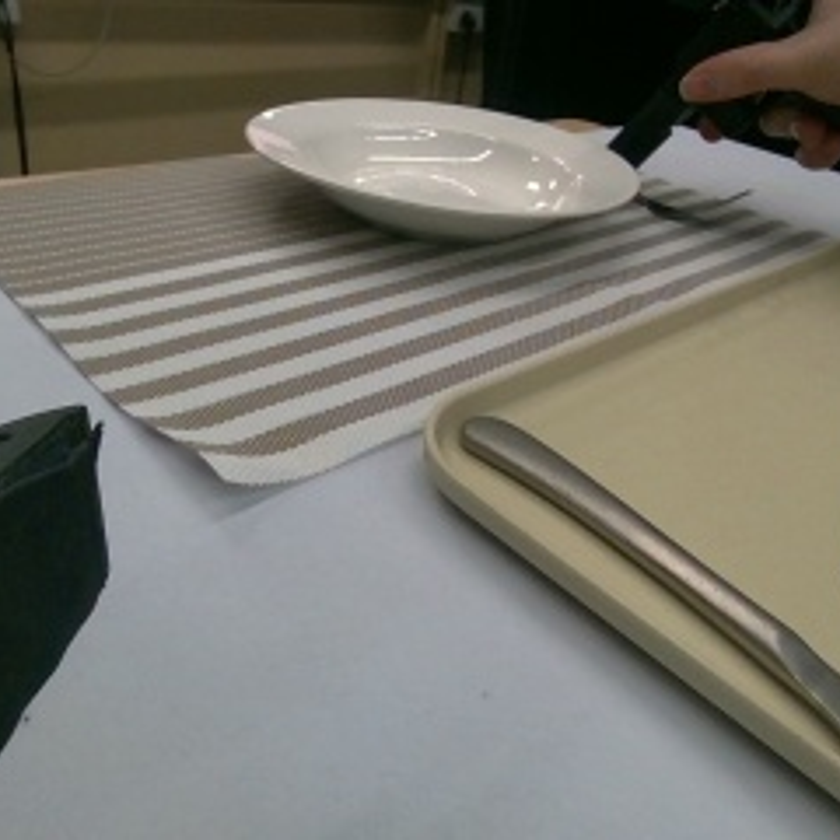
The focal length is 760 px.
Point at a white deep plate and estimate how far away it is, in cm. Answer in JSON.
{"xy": [425, 159], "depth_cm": 47.7}
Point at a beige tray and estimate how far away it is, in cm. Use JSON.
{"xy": [736, 383], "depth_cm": 29.2}
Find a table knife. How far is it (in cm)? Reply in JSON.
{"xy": [701, 586], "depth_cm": 18.8}
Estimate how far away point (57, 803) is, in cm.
13.6
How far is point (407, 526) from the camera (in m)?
0.209
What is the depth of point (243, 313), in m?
0.303
